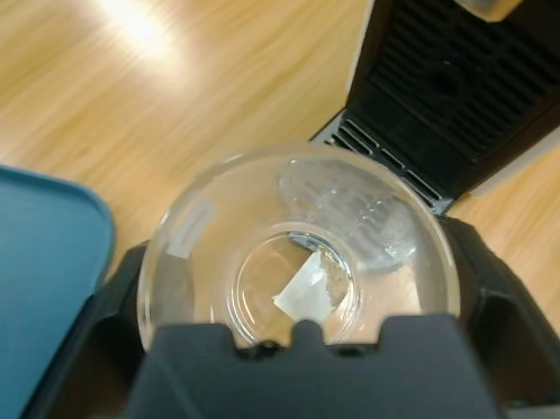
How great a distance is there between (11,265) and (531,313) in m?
0.24

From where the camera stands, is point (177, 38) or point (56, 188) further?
point (177, 38)

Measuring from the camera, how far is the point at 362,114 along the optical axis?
191 millimetres

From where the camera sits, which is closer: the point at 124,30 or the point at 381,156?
the point at 381,156

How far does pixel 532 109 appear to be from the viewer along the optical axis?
120mm

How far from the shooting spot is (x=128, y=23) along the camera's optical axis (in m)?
0.25

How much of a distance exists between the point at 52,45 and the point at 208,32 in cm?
10.6

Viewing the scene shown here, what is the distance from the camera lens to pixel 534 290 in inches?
7.44

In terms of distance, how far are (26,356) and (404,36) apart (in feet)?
0.79

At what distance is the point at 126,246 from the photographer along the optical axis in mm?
199

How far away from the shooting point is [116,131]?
8.85 inches

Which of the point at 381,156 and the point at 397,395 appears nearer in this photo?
the point at 397,395

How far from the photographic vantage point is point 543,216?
8.06 inches

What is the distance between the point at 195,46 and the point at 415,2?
16.5 cm

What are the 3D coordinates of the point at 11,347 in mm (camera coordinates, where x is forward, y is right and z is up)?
(179, -147, -75)

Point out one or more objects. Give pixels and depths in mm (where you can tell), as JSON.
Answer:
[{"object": "glass", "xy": [300, 266]}, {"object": "black drip grille", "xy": [459, 75], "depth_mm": 133}]

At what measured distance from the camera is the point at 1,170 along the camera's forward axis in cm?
20.6

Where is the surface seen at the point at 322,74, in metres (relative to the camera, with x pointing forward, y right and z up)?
(0.240, 0.029, 0.091)
